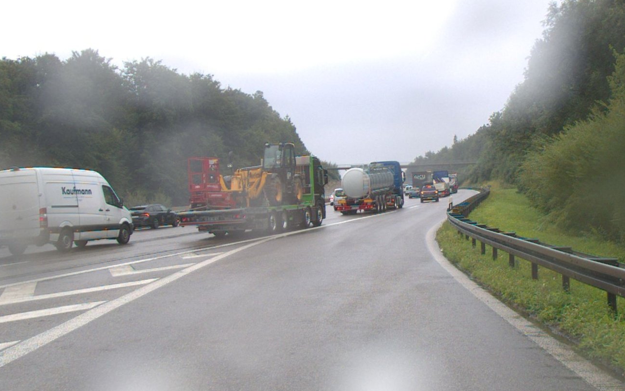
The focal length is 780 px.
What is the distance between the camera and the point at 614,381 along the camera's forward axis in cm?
643

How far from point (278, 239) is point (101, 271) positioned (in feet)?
32.9

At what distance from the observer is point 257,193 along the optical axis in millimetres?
31444

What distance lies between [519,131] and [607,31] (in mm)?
18801

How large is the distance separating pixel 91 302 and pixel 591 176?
21.0 m

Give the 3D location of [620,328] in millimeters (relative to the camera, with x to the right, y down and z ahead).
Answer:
(3129, 1287, 7738)

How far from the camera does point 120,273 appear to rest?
54.4 feet

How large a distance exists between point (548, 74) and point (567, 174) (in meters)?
19.2

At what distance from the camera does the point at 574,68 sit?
155 feet

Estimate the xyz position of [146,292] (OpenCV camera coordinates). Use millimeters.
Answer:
(-2679, 1490, 12877)

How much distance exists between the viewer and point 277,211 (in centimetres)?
3128

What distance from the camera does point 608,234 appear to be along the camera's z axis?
26907mm

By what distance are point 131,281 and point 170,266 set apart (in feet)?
9.86

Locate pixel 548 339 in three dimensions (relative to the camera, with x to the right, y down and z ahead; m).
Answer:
(2.53, 1.48, 8.25)

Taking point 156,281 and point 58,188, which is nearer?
point 156,281

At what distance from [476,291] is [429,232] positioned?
17.8m

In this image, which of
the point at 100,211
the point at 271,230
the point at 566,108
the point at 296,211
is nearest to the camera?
the point at 100,211

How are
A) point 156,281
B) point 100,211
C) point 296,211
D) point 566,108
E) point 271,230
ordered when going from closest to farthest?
point 156,281 → point 100,211 → point 271,230 → point 296,211 → point 566,108

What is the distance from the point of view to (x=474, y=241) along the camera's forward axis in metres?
21.1

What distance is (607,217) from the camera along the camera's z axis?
2749 centimetres

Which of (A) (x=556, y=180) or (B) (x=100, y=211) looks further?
(A) (x=556, y=180)

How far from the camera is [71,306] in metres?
11.2

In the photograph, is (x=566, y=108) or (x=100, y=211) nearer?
(x=100, y=211)
